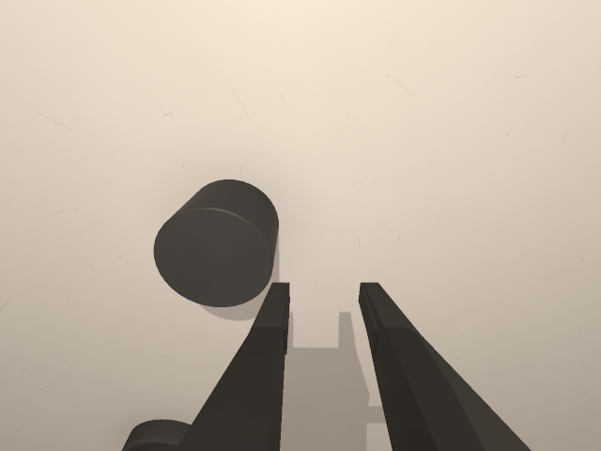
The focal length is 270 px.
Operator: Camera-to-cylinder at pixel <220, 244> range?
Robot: 0.138 metres
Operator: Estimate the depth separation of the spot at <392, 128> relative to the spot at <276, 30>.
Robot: 0.021 metres
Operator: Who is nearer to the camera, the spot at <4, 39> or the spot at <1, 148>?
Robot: the spot at <4, 39>
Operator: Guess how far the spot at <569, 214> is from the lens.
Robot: 0.188 metres
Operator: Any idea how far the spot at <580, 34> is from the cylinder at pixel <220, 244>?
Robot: 0.220 metres
